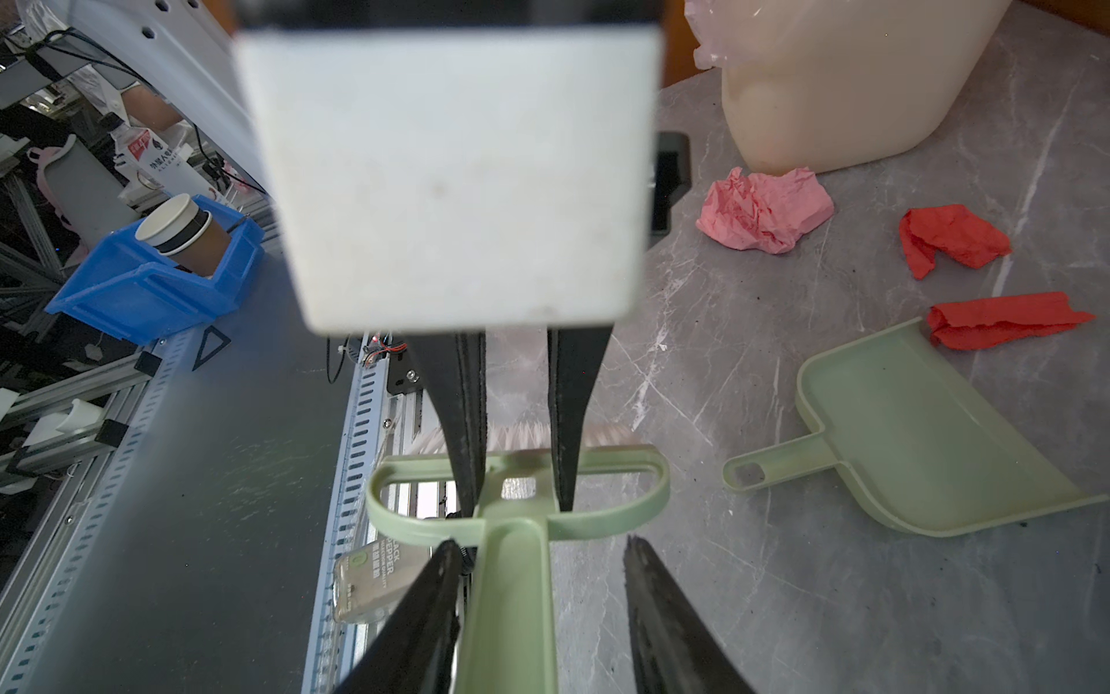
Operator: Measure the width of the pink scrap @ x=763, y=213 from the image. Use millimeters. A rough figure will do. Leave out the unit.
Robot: 78
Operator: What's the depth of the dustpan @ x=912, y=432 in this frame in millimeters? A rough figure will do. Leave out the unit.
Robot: 266
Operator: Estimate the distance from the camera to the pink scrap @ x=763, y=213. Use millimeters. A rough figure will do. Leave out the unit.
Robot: 368
